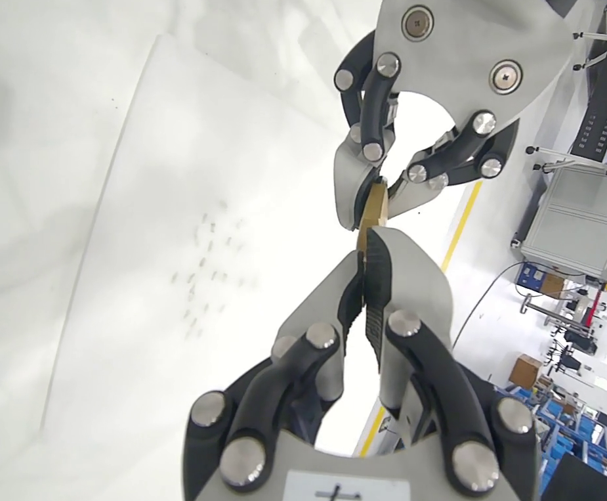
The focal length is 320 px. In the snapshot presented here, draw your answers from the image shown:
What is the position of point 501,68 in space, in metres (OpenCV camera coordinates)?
(0.069, -0.064, 0.097)

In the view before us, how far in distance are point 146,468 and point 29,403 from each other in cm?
13.2

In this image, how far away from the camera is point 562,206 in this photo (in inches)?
98.54

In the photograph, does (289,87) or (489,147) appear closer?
(489,147)

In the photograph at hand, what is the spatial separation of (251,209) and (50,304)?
0.511ft

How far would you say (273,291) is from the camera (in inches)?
12.60

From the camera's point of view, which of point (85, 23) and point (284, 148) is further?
point (284, 148)

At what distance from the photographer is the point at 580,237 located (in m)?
2.361

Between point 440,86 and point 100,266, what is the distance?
23.7cm

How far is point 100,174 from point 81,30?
0.275 ft

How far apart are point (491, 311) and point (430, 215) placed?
3.244 m

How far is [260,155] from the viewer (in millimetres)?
267

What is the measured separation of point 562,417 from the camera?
4.429 metres

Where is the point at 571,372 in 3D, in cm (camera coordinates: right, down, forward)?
(518.4, 238.3, 517.6)

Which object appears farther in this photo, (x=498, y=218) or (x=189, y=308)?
(x=498, y=218)

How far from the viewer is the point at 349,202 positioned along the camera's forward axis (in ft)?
0.459

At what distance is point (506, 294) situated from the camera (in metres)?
3.192

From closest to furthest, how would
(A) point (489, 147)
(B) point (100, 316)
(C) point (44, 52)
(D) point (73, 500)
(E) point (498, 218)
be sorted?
(A) point (489, 147) → (C) point (44, 52) → (B) point (100, 316) → (D) point (73, 500) → (E) point (498, 218)

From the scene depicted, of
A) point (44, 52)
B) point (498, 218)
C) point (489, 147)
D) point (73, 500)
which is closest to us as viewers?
point (489, 147)

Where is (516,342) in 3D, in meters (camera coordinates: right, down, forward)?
(3.214, 1.391, 4.236)

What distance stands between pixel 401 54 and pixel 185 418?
0.345 meters

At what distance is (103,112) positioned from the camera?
203mm

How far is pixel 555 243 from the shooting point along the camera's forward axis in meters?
2.504
